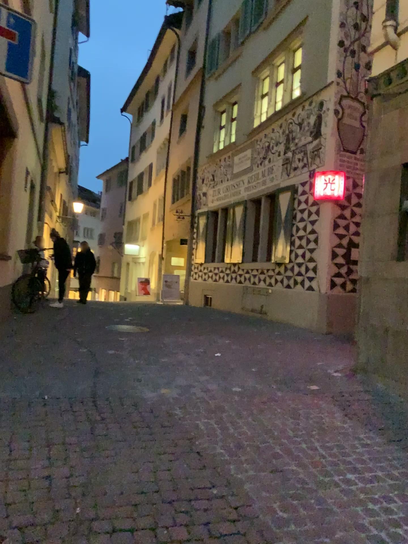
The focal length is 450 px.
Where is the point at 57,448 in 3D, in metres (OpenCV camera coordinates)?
(-0.90, 1.12, 2.78)

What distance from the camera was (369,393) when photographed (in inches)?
185

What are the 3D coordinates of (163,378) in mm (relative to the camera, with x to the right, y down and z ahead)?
(-401, 1137, 4566)

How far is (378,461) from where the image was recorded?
3.10 meters

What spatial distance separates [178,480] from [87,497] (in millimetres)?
543

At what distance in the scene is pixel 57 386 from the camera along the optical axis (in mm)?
3871

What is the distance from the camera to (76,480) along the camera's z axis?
245 cm

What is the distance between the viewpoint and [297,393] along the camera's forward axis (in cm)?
450

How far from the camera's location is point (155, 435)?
125 inches

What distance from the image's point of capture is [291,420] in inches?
146

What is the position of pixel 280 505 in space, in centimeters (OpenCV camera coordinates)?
(43, 132, 248)

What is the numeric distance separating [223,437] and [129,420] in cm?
70

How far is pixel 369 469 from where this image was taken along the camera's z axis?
9.73 feet

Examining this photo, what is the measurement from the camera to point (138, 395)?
3928mm
